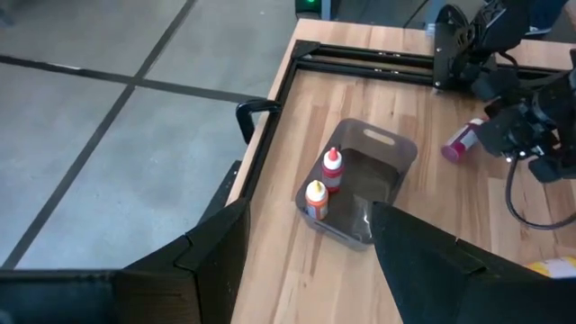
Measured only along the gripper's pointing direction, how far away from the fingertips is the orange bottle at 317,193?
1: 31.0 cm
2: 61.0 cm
1: 31.0 cm
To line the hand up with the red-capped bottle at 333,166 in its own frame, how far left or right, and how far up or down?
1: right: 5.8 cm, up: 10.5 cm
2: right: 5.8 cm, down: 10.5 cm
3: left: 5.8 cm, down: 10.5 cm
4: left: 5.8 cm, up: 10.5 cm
2: right: 5.8 cm, down: 10.5 cm
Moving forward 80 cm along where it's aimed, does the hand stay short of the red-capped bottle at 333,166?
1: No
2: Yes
1: No
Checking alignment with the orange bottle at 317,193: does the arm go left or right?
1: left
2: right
2: right
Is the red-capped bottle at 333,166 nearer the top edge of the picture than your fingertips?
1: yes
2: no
1: yes
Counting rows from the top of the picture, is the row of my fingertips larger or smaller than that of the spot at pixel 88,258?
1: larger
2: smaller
2: smaller
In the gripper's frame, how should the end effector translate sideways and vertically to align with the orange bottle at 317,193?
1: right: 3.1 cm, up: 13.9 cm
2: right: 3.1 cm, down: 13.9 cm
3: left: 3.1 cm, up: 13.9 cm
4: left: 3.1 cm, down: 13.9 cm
2: right: 3.1 cm, down: 13.9 cm
